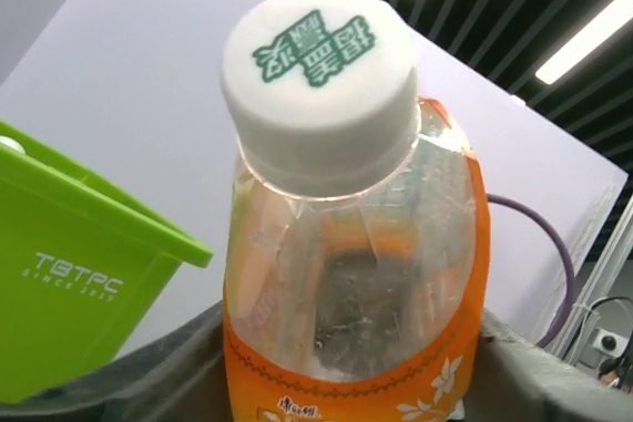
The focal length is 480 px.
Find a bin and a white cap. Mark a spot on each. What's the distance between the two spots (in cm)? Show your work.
Bin: pixel (41, 256), depth ≈ 34.9 cm
White cap: pixel (318, 55), depth ≈ 7.4 cm
Offset across the image ≈ 23.6 cm
Depth offset = 34.9 − 7.4 = 27.5 cm
Straight-line distance = √(offset across the image² + depth offset²) = √(23.6² + 27.5²) = 36.2 cm
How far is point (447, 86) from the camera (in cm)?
91.4
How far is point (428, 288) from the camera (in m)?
0.10
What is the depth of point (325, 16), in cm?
7.6
